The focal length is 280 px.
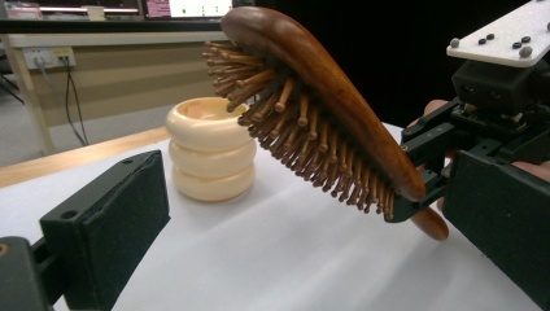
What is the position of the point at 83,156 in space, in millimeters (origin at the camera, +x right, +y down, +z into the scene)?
(-300, 1, 438)

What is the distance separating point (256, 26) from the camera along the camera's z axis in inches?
4.06

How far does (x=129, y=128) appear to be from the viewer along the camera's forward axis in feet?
5.13

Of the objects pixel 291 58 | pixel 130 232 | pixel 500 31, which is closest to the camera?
pixel 130 232

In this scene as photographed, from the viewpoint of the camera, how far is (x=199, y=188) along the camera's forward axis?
1.042 ft

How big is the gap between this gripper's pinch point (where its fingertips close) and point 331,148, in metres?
0.02

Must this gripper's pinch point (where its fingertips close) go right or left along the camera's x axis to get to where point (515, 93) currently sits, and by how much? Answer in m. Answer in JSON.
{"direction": "right", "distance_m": 0.138}

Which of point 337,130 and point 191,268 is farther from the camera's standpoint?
point 191,268

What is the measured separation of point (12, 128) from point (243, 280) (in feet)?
8.73

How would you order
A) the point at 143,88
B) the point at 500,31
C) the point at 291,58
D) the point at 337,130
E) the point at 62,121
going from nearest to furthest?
the point at 291,58
the point at 337,130
the point at 500,31
the point at 62,121
the point at 143,88

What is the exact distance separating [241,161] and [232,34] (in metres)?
0.21

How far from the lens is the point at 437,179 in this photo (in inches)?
7.58

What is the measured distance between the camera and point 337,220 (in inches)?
12.39

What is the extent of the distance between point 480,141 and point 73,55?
1.57 m

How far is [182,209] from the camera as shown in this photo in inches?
12.50

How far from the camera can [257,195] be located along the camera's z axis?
35.1 centimetres

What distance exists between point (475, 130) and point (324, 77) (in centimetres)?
15.9

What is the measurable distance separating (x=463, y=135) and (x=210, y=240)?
23.8 cm

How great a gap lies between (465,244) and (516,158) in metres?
0.15

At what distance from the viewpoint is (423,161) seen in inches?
8.54

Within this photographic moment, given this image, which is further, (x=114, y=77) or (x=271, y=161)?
(x=114, y=77)

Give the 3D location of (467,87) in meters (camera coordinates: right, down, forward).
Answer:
(0.139, -0.049, 0.201)

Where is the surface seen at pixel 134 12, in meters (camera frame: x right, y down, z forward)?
(-0.893, -0.911, 1.771)

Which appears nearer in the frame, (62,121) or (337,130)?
(337,130)

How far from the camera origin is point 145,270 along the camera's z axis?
244mm

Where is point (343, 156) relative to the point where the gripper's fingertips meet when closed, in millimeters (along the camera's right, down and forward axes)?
(21, -2, 19)

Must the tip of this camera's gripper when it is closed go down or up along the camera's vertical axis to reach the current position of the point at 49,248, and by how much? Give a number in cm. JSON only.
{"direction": "down", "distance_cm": 1.7}
